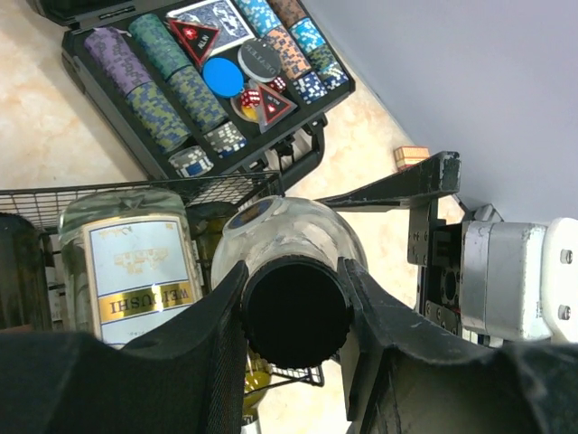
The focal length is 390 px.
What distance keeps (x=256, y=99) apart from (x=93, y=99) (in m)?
0.181

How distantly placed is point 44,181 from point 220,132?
18.8 centimetres

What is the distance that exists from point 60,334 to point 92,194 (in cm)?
25.0

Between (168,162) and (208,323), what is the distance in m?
0.359

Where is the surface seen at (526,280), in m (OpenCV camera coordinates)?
(0.079, 0.021, 0.128)

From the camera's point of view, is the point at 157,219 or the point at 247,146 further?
the point at 247,146

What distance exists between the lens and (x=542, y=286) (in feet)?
0.427

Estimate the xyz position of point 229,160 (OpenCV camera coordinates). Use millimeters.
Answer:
(-68, -65, 452)

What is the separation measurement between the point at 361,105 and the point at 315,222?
1.730 feet

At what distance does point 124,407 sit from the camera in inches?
1.67

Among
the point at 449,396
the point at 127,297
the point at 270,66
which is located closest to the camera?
the point at 449,396

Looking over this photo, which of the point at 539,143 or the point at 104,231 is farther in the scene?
the point at 539,143

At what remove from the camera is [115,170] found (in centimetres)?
44.3

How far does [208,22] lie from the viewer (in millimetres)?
475

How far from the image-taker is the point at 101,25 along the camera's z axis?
16.44 inches

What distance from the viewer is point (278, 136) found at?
1.625 feet

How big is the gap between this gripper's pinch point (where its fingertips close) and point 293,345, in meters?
0.049

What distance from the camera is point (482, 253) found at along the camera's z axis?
14.0 centimetres

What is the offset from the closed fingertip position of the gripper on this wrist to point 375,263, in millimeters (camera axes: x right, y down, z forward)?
(126, 51, 441)

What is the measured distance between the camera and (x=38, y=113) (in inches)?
16.48

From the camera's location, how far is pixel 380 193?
0.770ft

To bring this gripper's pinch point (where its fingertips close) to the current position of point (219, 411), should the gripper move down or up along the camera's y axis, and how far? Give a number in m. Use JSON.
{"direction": "down", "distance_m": 0.019}

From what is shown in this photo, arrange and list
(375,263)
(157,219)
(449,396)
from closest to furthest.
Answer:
(449,396) < (157,219) < (375,263)

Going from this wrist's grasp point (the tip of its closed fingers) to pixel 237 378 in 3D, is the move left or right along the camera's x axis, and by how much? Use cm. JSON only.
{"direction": "left", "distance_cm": 1.8}

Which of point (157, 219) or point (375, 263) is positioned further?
point (375, 263)

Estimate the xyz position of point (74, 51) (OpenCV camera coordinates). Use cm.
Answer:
(-21.9, -16.8, 40.0)

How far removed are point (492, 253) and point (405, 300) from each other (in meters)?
0.491
